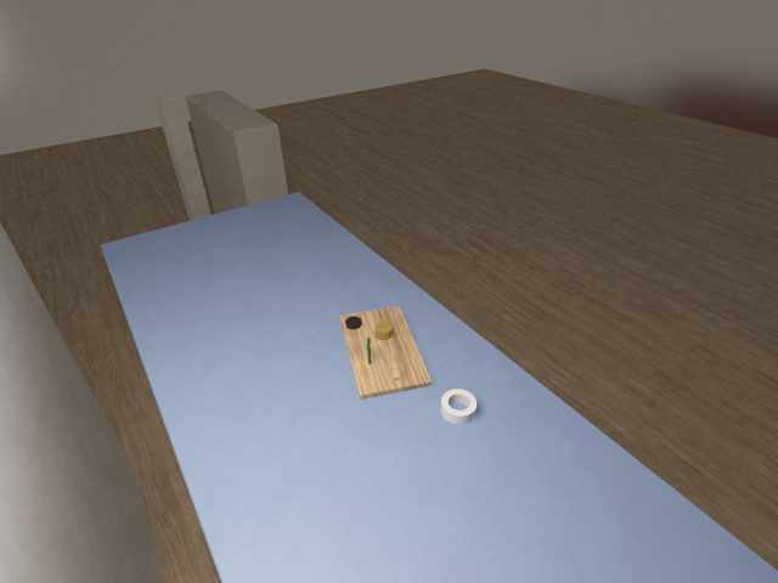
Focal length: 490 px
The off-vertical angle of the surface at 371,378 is 90 degrees.
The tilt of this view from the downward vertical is 54 degrees.
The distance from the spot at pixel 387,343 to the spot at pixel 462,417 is 8 inches.
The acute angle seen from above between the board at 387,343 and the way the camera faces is 13 degrees.
